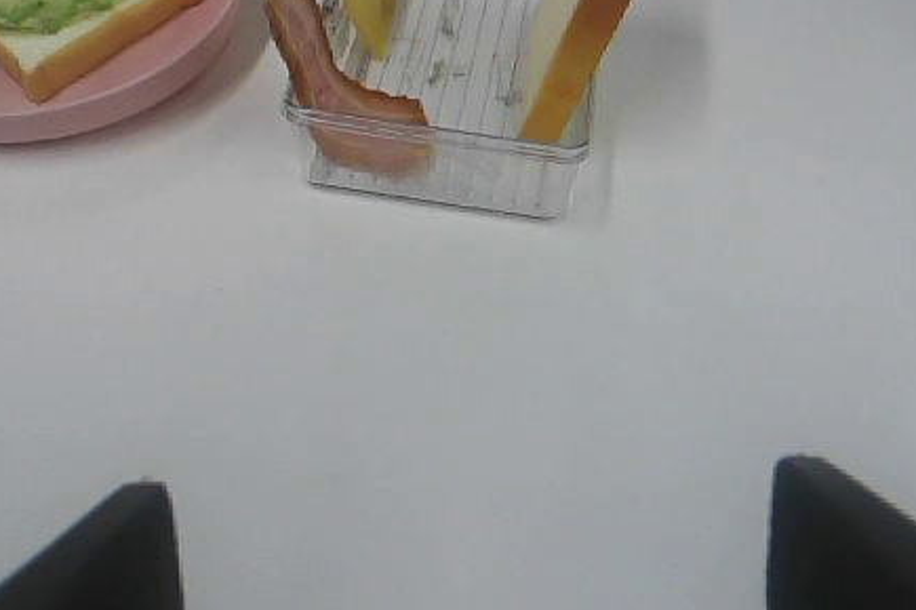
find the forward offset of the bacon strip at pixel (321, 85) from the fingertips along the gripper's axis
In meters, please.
0.351 m
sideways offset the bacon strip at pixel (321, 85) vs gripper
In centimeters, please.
5.2 cm left
